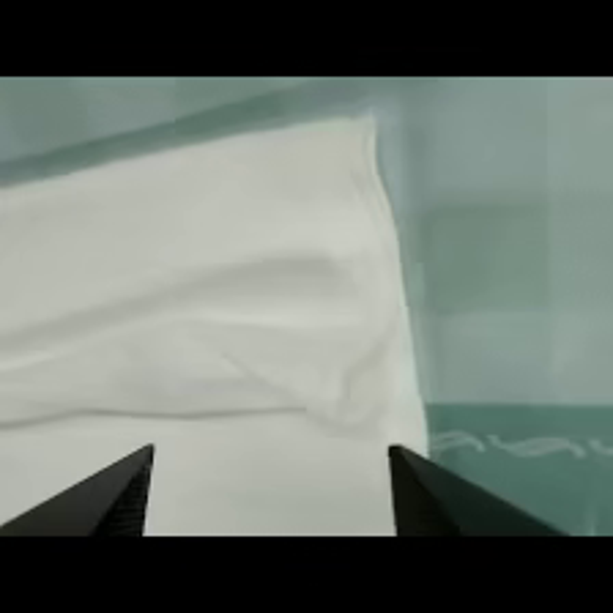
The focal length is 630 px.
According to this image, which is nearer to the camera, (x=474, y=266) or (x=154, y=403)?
(x=474, y=266)

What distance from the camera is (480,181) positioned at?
8.27 inches

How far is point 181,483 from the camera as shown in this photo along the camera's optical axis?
1.186ft

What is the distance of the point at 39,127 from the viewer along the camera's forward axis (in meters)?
0.273

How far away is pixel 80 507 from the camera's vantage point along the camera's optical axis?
0.474 feet

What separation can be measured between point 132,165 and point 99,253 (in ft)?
0.167

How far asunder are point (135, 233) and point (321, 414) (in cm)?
11.9

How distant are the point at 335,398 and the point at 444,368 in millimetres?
53

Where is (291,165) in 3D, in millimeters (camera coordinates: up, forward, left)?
(66, 236, -10)

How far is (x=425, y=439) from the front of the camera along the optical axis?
27.5cm

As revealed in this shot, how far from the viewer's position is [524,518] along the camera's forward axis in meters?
0.141

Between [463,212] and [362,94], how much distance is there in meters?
0.053

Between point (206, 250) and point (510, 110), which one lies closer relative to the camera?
point (510, 110)

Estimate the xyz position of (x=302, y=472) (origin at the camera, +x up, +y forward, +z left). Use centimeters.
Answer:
(-6.7, 31.7, -1.8)

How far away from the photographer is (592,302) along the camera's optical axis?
0.704 feet

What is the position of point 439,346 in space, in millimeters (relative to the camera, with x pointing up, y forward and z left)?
(-2, 249, -69)

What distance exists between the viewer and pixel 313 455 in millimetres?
308

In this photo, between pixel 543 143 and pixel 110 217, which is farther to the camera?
pixel 110 217

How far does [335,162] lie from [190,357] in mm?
124

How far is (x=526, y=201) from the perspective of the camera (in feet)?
0.682
